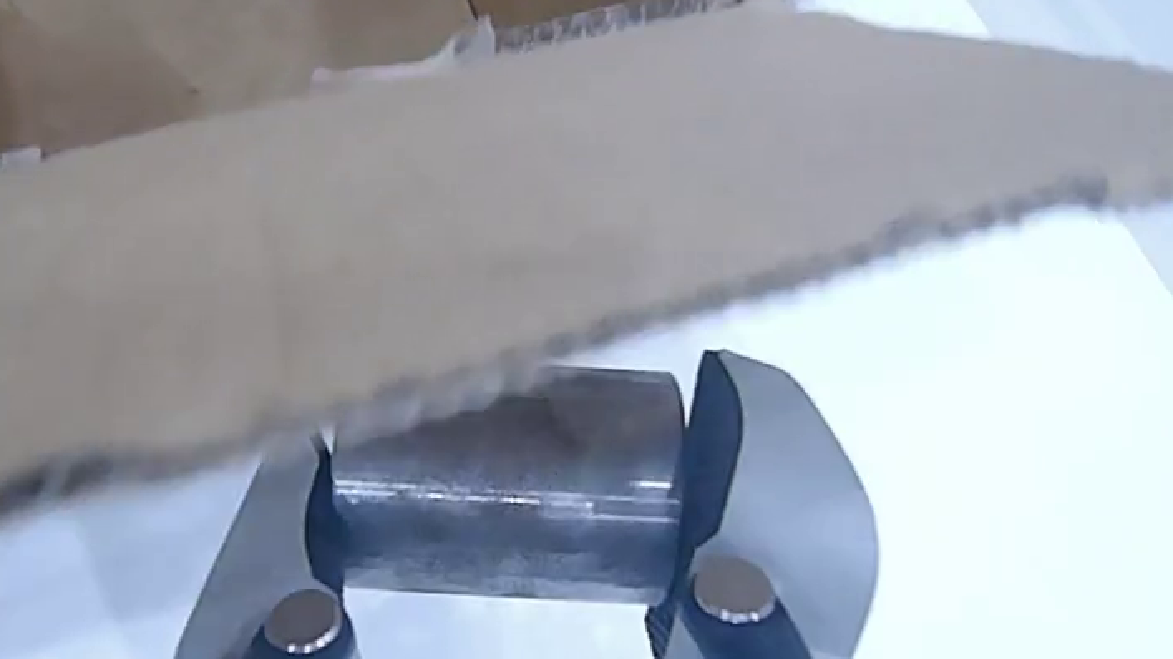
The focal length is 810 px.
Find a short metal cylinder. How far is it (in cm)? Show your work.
Location: (545, 490)
Endpoints: (333, 472), (676, 488)
Size in the image = sqrt((676 - 333)^2 + (488 - 472)^2) = 343 px
Physical size ≈ 4.7 cm
Distance = focal length * physical size / size in the image = 810 * 4.7 / 343 = 11.1 cm
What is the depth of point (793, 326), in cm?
31.5
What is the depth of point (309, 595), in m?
0.09
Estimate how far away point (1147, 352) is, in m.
0.33
